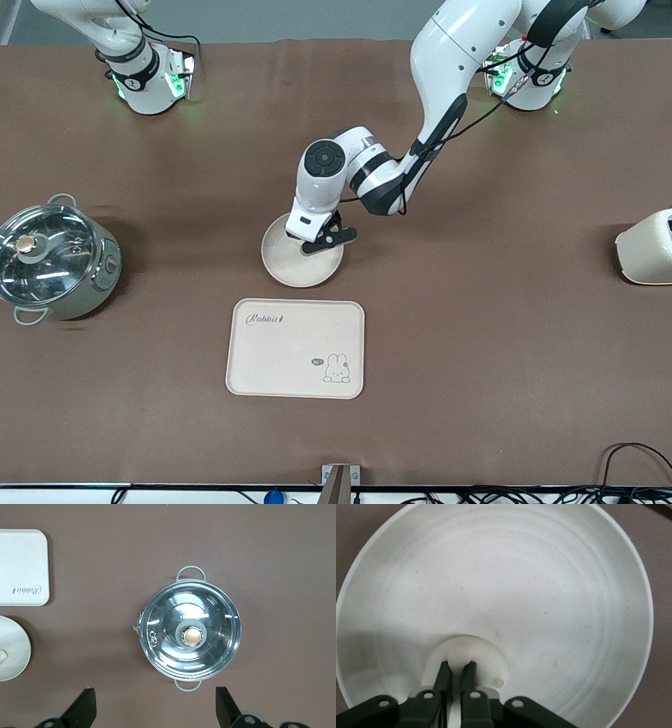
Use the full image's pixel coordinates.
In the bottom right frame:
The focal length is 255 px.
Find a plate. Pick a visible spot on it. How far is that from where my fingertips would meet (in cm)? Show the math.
Where the fingertips would meet: pixel (458, 687), depth ≈ 16.4 cm
Plate: pixel (511, 575), depth ≈ 16.5 cm
Ahead = object depth - fingertip depth = 16.5 - 16.4 = 0.1 cm
Right of the fingertips ≈ 3.5 cm
Down from the fingertips ≈ -7.2 cm
Total distance = sqrt(ahead^2 + right^2 + down^2) = sqrt(0.1^2 + 3.5^2 + (-7.2)^2) = 8.0 cm
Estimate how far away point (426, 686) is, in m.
0.137
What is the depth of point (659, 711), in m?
0.210
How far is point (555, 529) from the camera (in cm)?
15.8
